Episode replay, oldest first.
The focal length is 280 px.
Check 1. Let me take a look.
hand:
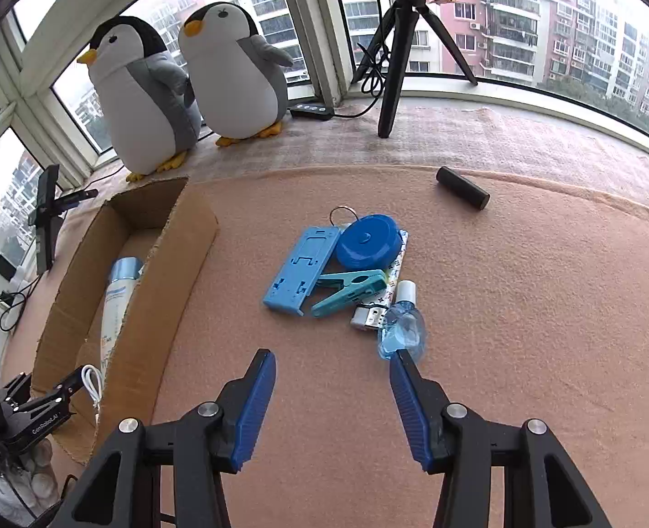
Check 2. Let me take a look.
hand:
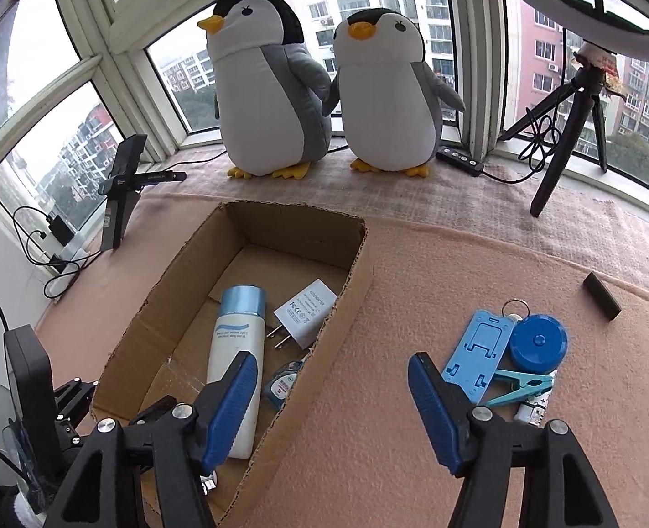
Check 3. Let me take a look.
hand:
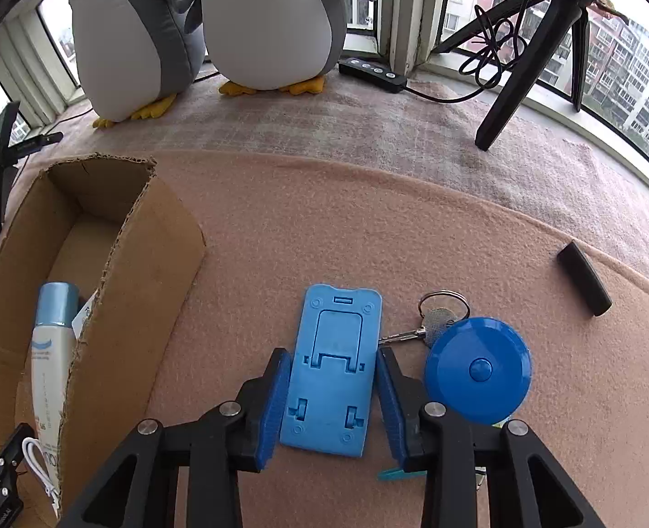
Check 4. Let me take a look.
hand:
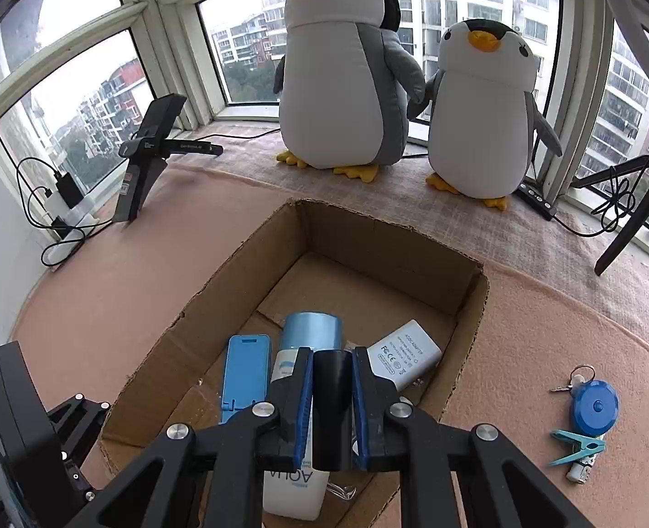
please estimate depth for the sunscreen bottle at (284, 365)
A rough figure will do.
173 millimeters
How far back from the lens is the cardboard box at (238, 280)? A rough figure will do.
211 millimeters
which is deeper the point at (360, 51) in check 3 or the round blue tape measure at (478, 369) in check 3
The point at (360, 51) in check 3
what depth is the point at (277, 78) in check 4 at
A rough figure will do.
335 millimeters
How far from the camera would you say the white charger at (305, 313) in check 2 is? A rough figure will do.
210 millimeters
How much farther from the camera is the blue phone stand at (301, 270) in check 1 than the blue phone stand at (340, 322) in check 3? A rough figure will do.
87 millimeters
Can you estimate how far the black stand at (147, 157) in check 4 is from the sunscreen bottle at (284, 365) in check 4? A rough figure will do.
392 millimeters
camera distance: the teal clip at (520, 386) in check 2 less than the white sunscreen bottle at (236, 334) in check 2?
Yes
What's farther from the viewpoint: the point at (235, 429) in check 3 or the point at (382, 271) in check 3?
The point at (382, 271) in check 3
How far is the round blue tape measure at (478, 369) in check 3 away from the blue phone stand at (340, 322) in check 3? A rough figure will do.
64 millimeters
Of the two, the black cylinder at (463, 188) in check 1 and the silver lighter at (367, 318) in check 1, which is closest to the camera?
The silver lighter
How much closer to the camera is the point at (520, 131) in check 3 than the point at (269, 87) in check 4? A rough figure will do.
293 millimeters
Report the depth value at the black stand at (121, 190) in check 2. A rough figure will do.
400 millimeters
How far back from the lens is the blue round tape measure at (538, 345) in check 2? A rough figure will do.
157 millimeters
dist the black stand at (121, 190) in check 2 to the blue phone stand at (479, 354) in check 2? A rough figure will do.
569 millimeters
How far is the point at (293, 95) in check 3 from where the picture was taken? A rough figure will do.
219 millimeters
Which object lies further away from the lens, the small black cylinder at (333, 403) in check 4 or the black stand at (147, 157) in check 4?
The black stand
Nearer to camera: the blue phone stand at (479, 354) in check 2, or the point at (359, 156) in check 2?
The blue phone stand at (479, 354) in check 2
